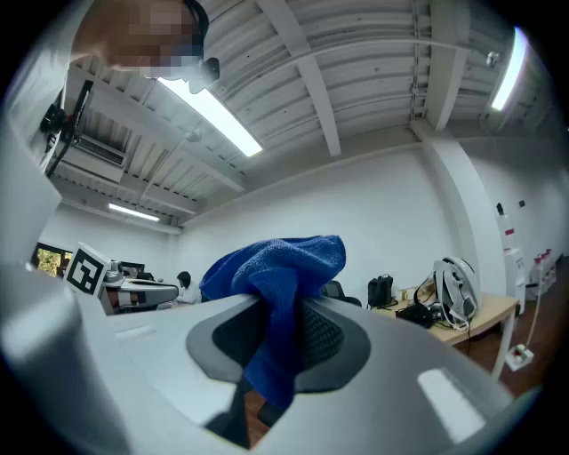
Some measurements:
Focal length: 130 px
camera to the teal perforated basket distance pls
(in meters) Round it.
I can't find the teal perforated basket in this picture.

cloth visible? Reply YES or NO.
YES

